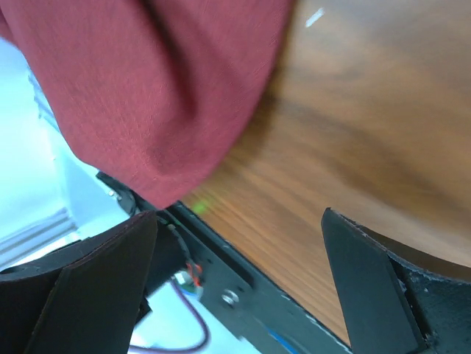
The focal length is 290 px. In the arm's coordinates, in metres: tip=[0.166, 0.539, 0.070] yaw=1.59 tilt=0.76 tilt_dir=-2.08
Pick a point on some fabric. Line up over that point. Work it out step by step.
Fabric: at (152, 85)
Going straight down, the gripper lands at: (293, 176)
Offset right in the picture ≈ -0.087 m
Offset up in the picture ≈ 0.051 m
Picture right, in the arm's axes = (cos(yaw), sin(yaw)) = (cos(1.59), sin(1.59)) = (-0.019, 1.000)
Picture up, in the arm's axes = (-sin(yaw), cos(yaw)) = (-1.000, -0.019)
Move = offset right * picture right + offset up * picture up = -0.087 * (-0.019, 1.000) + 0.051 * (-1.000, -0.019) = (-0.049, -0.088) m
Goal = tip + move = (0.166, 0.539) + (-0.049, -0.088) = (0.117, 0.451) m
Length of the move = sqrt((-0.049)^2 + (-0.088)^2) = 0.101 m
Already lined up (within 0.02 m)? 0.101 >= 0.02, so no
